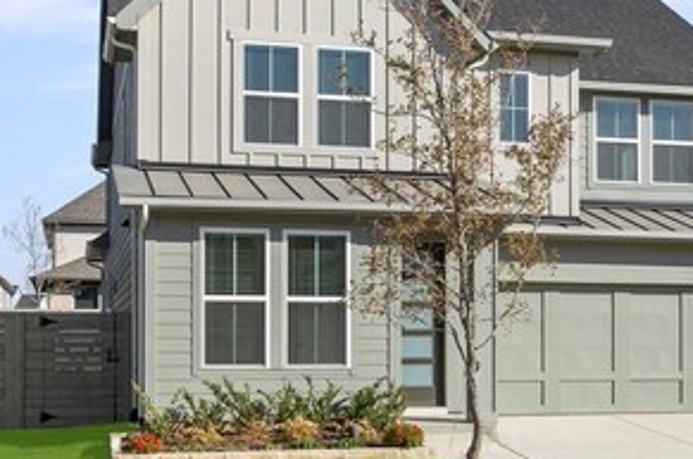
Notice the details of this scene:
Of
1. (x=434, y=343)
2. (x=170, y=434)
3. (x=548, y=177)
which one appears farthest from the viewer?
(x=434, y=343)

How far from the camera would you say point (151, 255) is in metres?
18.9

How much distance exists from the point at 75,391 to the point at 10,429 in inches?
41.4

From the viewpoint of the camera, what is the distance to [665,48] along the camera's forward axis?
26137 millimetres

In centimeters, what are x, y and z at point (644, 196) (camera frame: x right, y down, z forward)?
(536, -60, 2455)

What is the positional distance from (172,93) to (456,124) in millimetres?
8558

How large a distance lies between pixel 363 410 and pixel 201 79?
5.51 metres

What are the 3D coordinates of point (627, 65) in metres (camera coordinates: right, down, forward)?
(5.14, -3.00, 24.88)

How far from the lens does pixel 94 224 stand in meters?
54.5

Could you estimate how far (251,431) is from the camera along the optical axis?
59.1 feet

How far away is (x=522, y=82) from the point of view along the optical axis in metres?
23.3

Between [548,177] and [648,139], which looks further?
[648,139]

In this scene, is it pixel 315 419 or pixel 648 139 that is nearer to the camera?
pixel 315 419

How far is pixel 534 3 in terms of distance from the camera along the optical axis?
1057 inches

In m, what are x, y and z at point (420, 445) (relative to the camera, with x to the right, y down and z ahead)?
(0.96, 2.80, 17.95)

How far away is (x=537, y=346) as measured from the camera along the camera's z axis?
22.5 m

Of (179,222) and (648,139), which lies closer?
(179,222)

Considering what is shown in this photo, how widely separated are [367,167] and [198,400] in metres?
4.52

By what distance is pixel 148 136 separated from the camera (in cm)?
2024

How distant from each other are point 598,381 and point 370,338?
16.4 ft

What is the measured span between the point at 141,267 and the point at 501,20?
31.1 feet

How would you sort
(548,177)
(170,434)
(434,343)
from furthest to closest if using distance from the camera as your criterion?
(434,343)
(170,434)
(548,177)

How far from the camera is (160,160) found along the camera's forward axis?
20.3 meters
